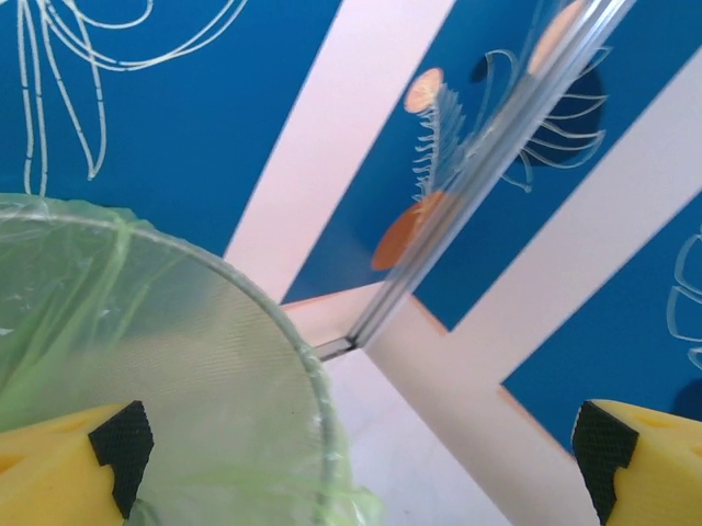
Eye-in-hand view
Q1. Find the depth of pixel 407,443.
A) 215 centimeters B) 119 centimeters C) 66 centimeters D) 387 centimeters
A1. C)

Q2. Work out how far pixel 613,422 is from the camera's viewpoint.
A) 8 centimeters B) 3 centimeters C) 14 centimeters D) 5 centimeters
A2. A)

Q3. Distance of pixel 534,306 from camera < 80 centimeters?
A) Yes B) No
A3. A)

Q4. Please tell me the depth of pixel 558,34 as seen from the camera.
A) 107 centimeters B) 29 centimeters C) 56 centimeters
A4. C)

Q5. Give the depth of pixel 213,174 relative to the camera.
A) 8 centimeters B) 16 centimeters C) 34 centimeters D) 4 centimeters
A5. C)

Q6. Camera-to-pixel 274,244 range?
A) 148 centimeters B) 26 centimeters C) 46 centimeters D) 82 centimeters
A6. C)

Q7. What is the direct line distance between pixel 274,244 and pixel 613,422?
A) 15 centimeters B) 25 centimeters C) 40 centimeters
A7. C)

